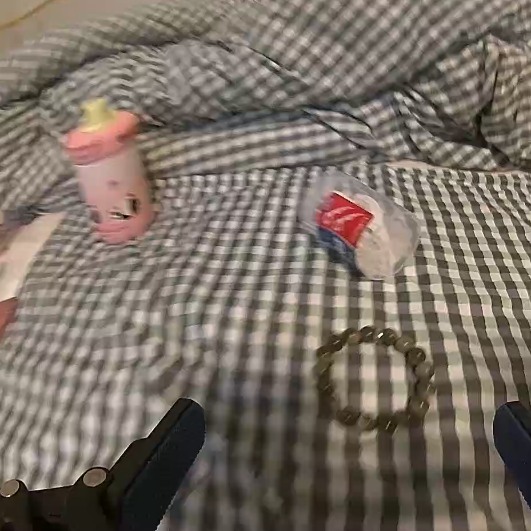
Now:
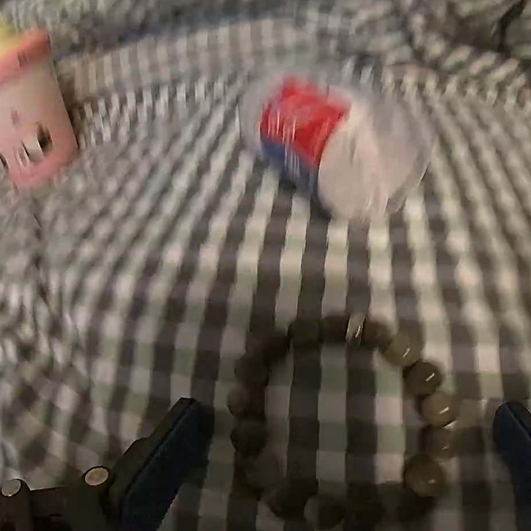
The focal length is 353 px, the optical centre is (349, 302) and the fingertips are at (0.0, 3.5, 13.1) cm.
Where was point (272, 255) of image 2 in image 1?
[329, 297]
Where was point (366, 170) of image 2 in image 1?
[381, 249]
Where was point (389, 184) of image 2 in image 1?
[395, 256]
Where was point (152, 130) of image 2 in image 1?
[223, 207]
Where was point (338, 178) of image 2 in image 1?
[366, 255]
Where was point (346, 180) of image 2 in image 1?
[370, 256]
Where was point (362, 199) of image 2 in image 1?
[379, 266]
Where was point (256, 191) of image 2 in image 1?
[314, 259]
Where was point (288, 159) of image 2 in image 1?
[335, 243]
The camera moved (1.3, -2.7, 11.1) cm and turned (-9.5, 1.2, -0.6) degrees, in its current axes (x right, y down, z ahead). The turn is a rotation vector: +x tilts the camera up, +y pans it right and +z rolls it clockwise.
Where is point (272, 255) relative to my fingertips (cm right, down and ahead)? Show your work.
Same point in image 1: (329, 297)
Lens distortion: small
With the camera's turn undone = (329, 297) rotated by (9.5, -1.2, 0.6) degrees = (322, 237)
Shift in x = 322 - 272 = 50 px
Pixels from centre = 322 - 349 = -27 px
Depth = (focal length × move right - pixels from centre × move ahead) / shift = (353 × 1.3 - (-27) × 11.1) / 50 = (458.9 - (-299.7)) / 50 = 758.6 / 50 = 15.2 cm
Right of the camera = (x - centre x) × depth / focal length = (272 - 349) × 15.2 / 353 = -3.3 cm
Down from the camera = (y - centre y) × depth / focal length = (255 - 302) × 15.2 / 353 = -2.0 cm
From the fingertips = (right, down, depth) - fingertips = (-3.3, -2.0, 15.2) - (0.0, 3.5, 13.1) = (-3.3, -5.5, 2.1) cm
Between the fingers? no
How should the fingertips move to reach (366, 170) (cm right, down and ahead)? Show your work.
Same point in image 1: (381, 249)
Lens distortion: too large to triangulate
Estimated depth ≈ 13.8 cm
Right of the camera ≈ 0.7 cm
Down from the camera ≈ -5.4 cm
From the fingertips = (right, down, depth) - fingertips = (0.7, -5.4, 13.8) - (0.0, 3.5, 13.1) = (0.7, -8.9, 0.7) cm
Between the fingers? no
